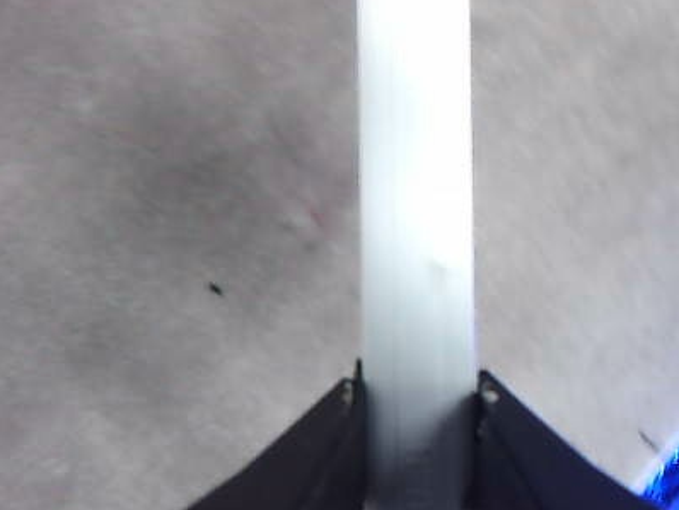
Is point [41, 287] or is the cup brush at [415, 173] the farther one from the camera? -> My answer is point [41, 287].
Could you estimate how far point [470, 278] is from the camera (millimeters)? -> 117 mm, roughly.
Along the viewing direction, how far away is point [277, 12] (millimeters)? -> 297 mm, roughly.
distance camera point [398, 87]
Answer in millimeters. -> 114 mm.
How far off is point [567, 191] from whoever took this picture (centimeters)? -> Roughly 27.3 cm.
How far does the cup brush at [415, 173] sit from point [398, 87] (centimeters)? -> I get 1.3 cm.
